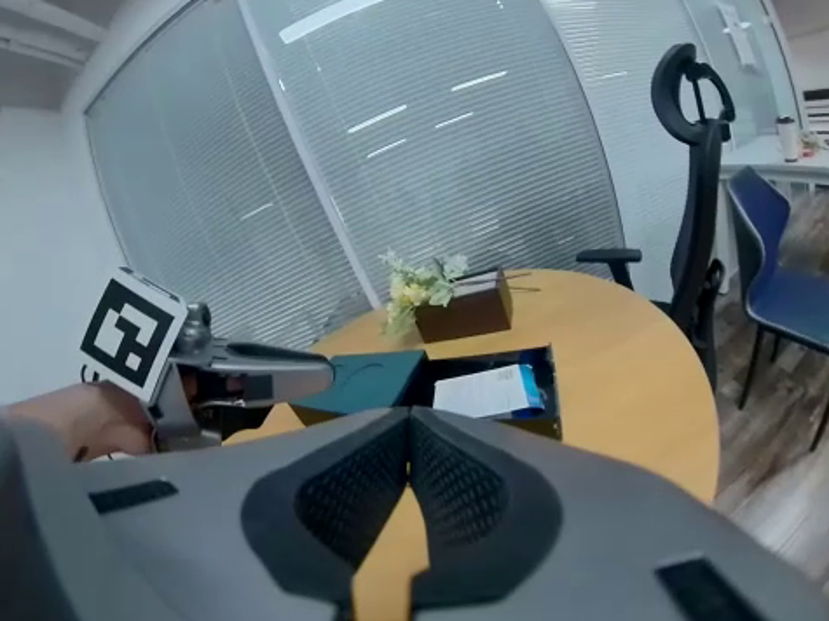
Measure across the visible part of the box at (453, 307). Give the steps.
Real size ≈ 19.8 cm
Opposite edges: (416, 314), (510, 298)
Size in the image = √((510 − 416)² + (314 − 298)²) = 95 px
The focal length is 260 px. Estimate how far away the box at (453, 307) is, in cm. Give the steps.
Depth = focal length × real size / size in the image = 260 × 19.8 / 95 = 54.2 cm
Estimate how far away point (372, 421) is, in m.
0.092
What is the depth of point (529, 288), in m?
0.625
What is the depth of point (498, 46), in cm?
75.6
